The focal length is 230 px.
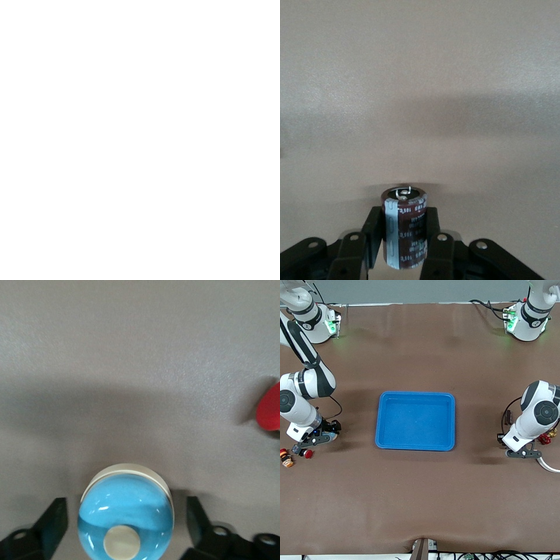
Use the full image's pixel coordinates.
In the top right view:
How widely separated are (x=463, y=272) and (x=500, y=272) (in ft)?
0.07

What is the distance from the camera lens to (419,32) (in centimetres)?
15.8

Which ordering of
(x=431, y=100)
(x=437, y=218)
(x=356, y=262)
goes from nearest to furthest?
(x=356, y=262), (x=437, y=218), (x=431, y=100)

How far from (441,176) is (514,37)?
0.369 ft

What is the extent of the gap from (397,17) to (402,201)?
0.12 metres

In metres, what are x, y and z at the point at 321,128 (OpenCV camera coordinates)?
(-0.073, -0.009, 0.168)

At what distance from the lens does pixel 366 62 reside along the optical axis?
16.1 centimetres

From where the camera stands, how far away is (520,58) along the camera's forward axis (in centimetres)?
16.1

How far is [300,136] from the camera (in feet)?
0.55

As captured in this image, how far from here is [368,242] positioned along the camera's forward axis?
12.3cm

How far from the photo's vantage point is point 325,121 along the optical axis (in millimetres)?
167

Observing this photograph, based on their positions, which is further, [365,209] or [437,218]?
[365,209]

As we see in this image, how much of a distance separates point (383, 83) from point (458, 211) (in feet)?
0.37

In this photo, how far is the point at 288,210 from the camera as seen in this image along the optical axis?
0.18m

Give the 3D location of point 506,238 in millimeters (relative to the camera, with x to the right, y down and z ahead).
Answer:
(69, 80, 181)

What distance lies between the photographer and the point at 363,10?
156 mm

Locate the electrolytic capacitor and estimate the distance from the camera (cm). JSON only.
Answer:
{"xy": [404, 224], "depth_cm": 14.3}

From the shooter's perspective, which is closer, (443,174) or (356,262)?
(356,262)
